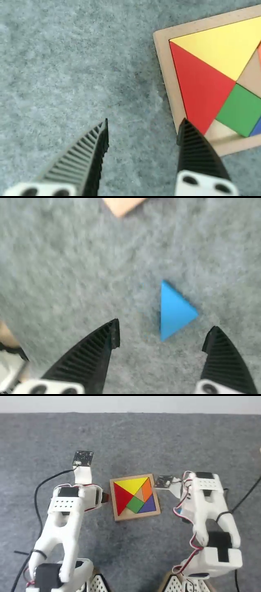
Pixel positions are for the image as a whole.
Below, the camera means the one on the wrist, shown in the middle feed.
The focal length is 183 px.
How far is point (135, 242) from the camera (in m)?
0.114
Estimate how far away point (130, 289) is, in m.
0.132
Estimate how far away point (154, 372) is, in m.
0.170
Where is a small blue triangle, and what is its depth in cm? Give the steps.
Position in the image: (174, 310)
Opposite edges: (161, 310), (196, 310)
Size in pixels = 196 − 161 = 35 px
Physical size ≈ 2.4 cm
Distance from the camera = focal length × physical size / size in pixels = 183 × 2.4 / 35 = 12.5 cm
